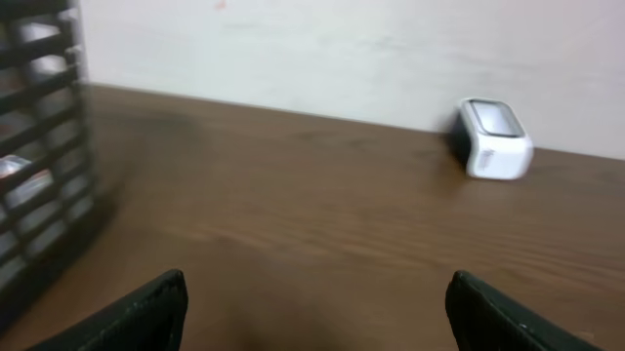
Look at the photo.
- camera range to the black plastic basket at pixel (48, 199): 9.5in.
